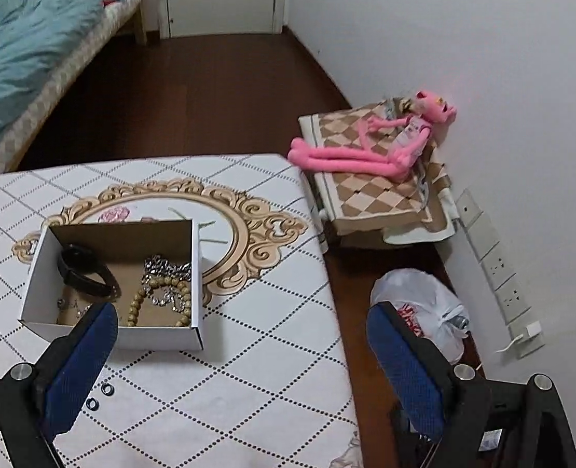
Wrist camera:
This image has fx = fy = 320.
**Question:** From where the camera sits, does pixel [376, 205] lie nearer than pixel [370, 130]? (Y/N)
**Answer:** Y

**Question:** Relative to the camera, is pixel [269, 311] nearer than pixel [476, 249]? (Y/N)
**Answer:** Y

**Question:** I'd like to know the distance between pixel [370, 130] and pixel [376, 205]. A rough figure will do.
**Answer:** around 29 cm

**Question:** Now find how far pixel [476, 249] is from pixel [465, 262]. A rough figure will do.
**Answer:** around 6 cm

**Question:** How much distance separates the camera from pixel [315, 317]? A rough figure will do.
**Answer:** around 35 cm

